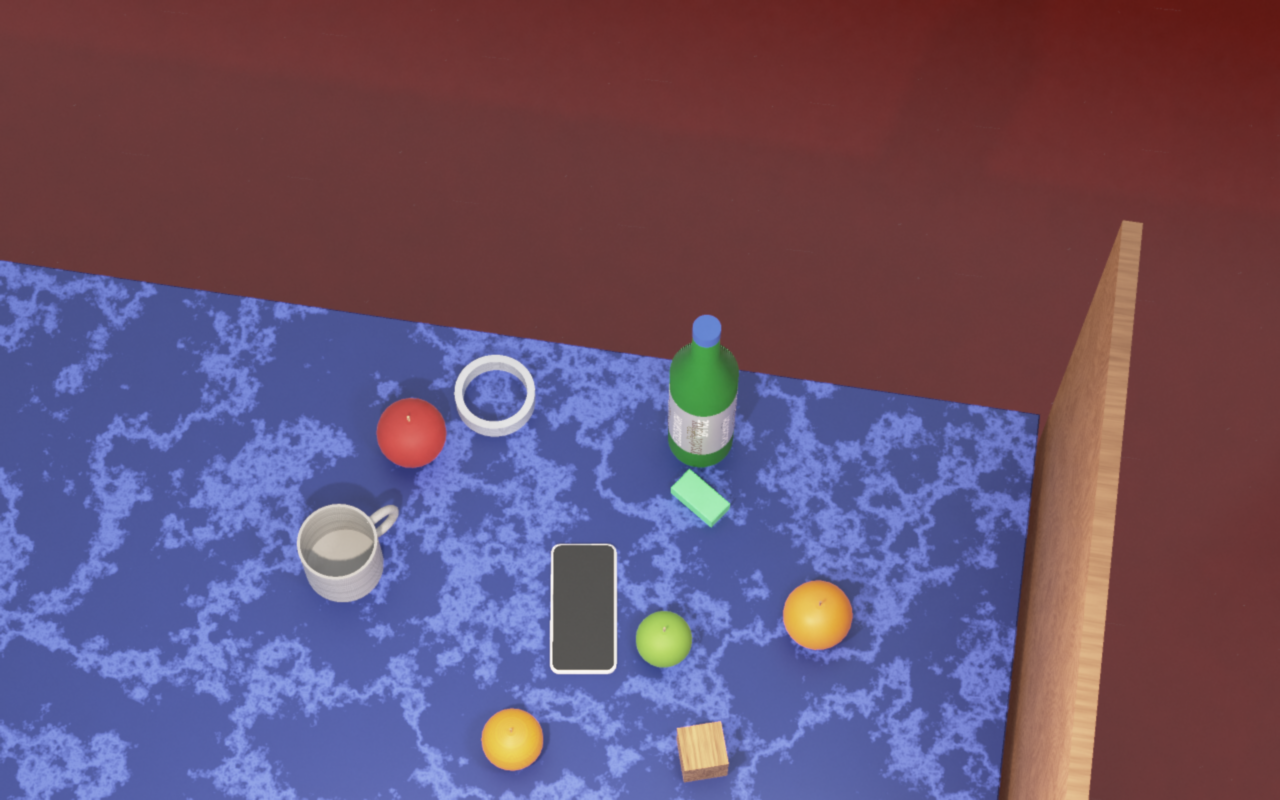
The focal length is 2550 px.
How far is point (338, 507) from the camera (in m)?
2.845
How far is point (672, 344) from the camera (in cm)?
385.2
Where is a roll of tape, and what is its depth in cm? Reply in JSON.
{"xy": [489, 366], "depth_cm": 298.2}
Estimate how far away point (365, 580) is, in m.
2.845
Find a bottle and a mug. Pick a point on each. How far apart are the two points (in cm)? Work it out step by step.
Bottle: pixel (702, 397), depth ~ 276.8 cm
Mug: pixel (343, 550), depth ~ 290.0 cm
Gap across the image ~ 44.1 cm
Depth gap = 290.0 - 276.8 = 13.2 cm
Total distance = sqrt(gap across the image**2 + depth gap**2) = sqrt(44.1**2 + 13.2**2) = 46.0 cm
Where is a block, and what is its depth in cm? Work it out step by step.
Pixel: (700, 498)
Opposite edges: (679, 480), (721, 516)
Size in the image = sqrt((721 - 679)**2 + (516 - 480)**2) = 55 px
Real size ~ 6.5 cm
Distance = focal length * real size / size in the image = 2550 * 6.5 / 55 = 301.4 cm
